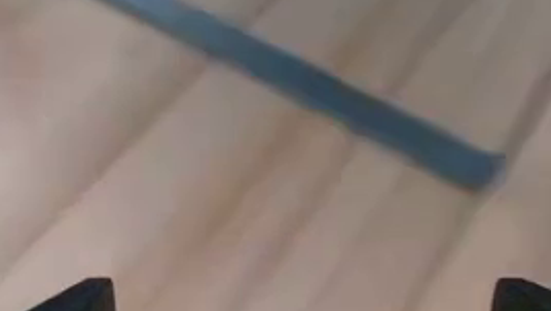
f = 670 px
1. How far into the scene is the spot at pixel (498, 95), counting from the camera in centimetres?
21.8 cm
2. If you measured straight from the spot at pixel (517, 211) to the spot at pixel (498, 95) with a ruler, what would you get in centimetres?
4.5 cm
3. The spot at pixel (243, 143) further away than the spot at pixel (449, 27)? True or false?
false
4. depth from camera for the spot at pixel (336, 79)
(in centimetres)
21.6 cm
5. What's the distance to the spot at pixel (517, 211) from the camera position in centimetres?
19.0 cm
